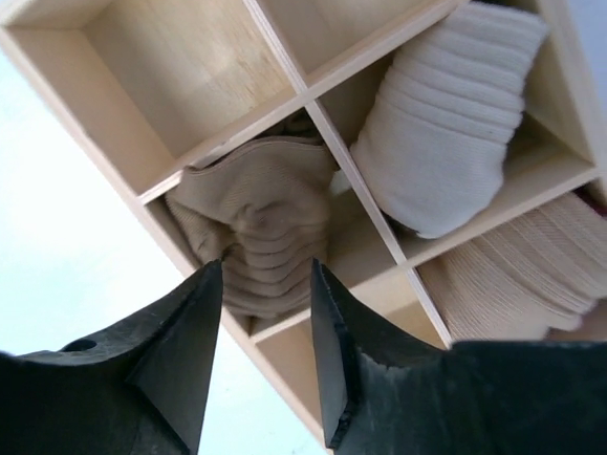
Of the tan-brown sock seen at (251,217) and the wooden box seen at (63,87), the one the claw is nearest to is the tan-brown sock.
